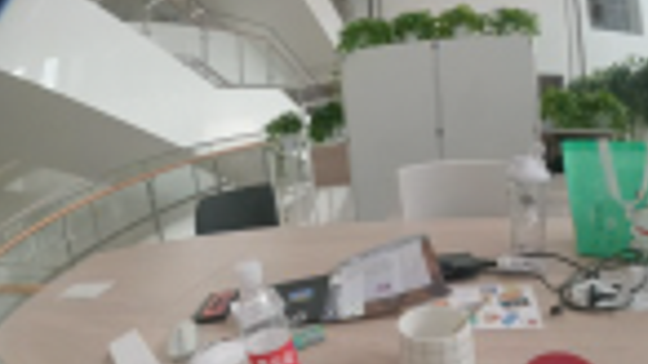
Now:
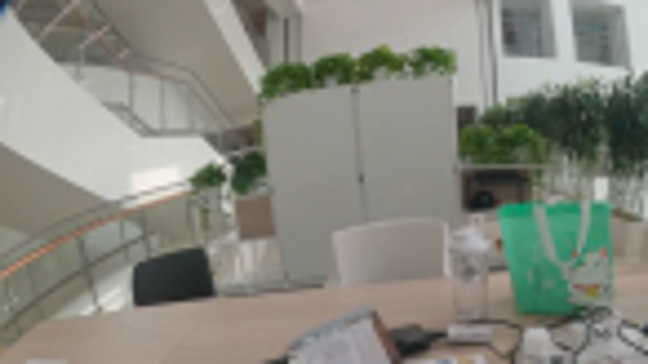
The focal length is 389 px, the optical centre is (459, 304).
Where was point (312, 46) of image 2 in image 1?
[393, 5]
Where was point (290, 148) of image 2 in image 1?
[368, 99]
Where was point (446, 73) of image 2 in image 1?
[527, 33]
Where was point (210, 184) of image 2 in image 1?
[286, 131]
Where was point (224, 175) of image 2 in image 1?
[300, 123]
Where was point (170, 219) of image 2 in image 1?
[246, 167]
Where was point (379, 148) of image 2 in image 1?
[459, 103]
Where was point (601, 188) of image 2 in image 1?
out of view
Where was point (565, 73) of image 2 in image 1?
out of view
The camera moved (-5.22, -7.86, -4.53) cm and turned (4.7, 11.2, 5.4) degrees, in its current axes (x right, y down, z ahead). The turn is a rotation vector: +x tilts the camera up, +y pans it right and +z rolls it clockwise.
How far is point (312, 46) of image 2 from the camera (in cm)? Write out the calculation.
Match in image 1: (393, 5)
Lens distortion: too large to triangulate
Estimated depth ≈ 596.2 cm
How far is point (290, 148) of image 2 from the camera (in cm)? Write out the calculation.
Match in image 1: (368, 99)
Lens distortion: too large to triangulate
Estimated depth ≈ 264.1 cm
